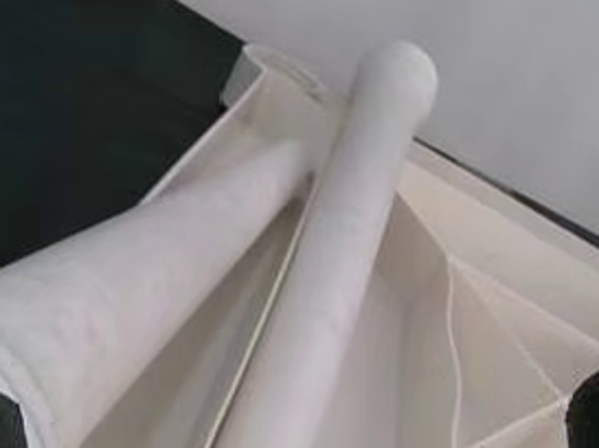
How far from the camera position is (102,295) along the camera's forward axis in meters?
0.180

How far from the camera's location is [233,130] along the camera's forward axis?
0.448 meters

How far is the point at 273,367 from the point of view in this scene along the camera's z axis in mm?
252

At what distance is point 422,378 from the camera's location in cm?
31.5

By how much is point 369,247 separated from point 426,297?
0.145 ft

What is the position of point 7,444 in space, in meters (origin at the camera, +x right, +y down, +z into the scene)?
(-0.031, 0.024, 0.092)

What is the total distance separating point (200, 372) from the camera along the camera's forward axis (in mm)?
250

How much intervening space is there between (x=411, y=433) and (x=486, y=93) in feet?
1.687

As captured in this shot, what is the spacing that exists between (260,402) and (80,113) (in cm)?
23.6

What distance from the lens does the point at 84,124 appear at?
0.421m

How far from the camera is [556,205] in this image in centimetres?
80.5

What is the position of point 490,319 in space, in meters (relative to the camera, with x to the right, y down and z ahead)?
(0.079, 0.040, 0.376)

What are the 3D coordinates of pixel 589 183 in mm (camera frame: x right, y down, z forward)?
(247, -33, 797)

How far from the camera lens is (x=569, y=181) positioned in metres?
0.797

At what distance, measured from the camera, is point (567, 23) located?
0.729 metres
